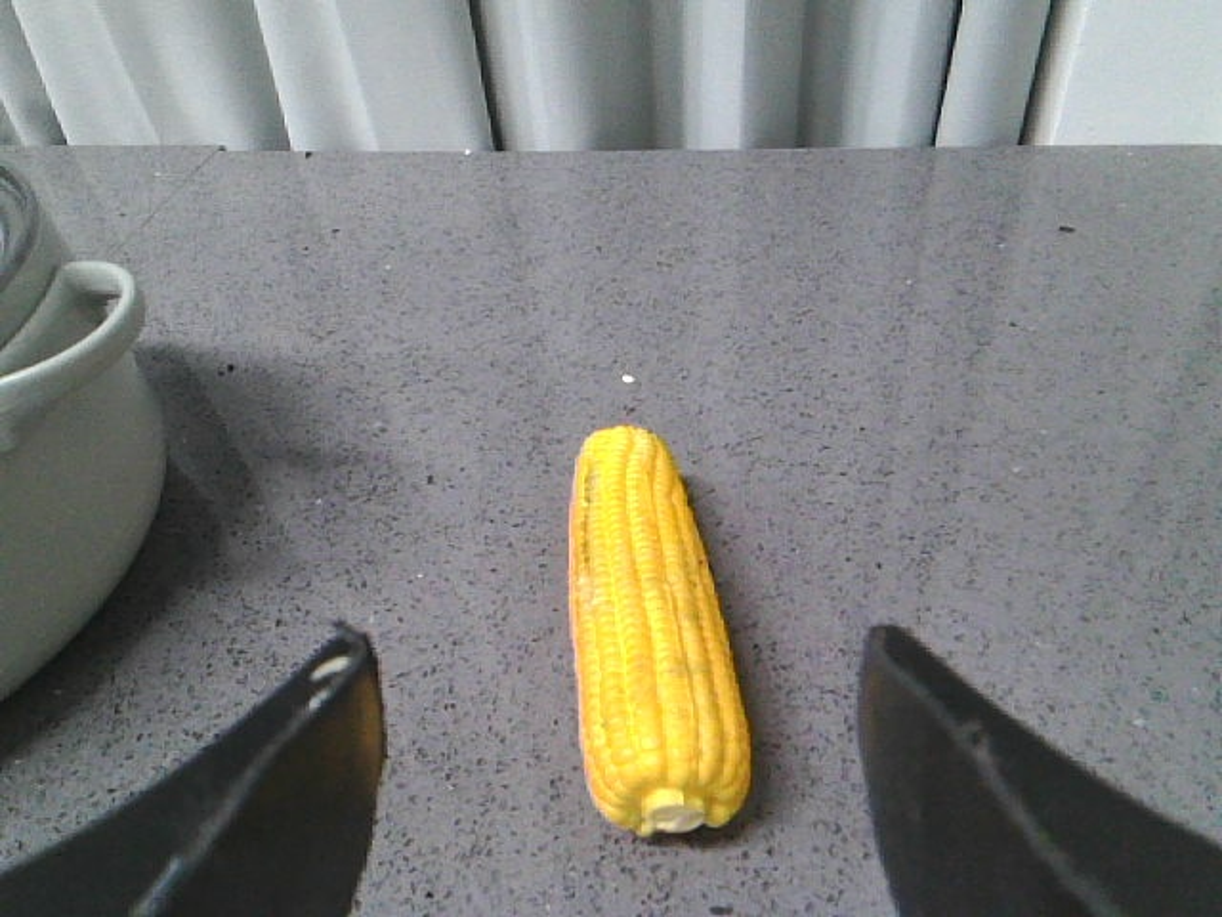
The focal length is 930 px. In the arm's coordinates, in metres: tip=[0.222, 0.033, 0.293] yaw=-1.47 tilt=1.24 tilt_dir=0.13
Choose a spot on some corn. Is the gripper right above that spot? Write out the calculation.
Corn: pixel (663, 721)
Where the gripper would land: below the image
Offset right in the image ≈ 0.000 m
Offset up in the image ≈ 0.082 m
Image right, in the arm's axes = (cos(yaw), sin(yaw)) = (cos(-1.47), sin(-1.47)) = (0.101, -0.995)
Image up, in the arm's axes = (-sin(yaw), cos(yaw)) = (0.995, 0.101)
Move = offset right × image right + offset up × image up = 0.000 × (0.101, -0.995) + 0.082 × (0.995, 0.101) = (0.082, 0.008) m
Goal = tip + move = (0.222, 0.033) + (0.082, 0.008) = (0.304, 0.041) m
Distance to move = √(0.082² + 0.008²) = 0.082 m
Lined up (within 0.02 m)? 0.082 ≥ 0.02, so no
